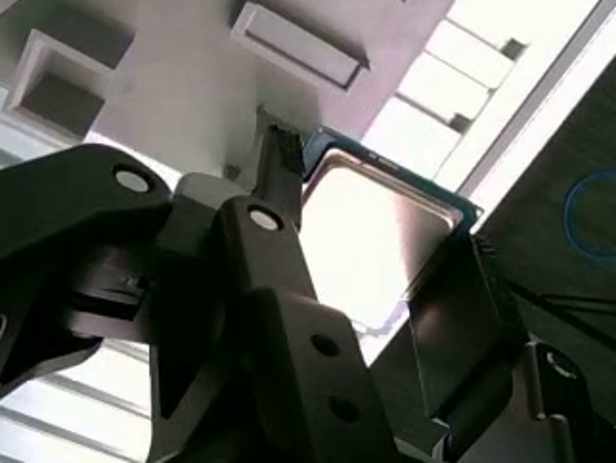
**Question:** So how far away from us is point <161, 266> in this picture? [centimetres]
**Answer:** approximately 10.7 centimetres

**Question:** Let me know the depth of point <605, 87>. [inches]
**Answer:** approximately 48.4 inches

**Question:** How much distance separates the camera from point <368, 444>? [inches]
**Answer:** approximately 3.0 inches

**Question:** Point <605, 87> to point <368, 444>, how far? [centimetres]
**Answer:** approximately 127.2 centimetres

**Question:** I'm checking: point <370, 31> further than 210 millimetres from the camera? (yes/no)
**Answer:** yes

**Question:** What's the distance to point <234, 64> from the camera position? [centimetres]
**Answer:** approximately 32.9 centimetres

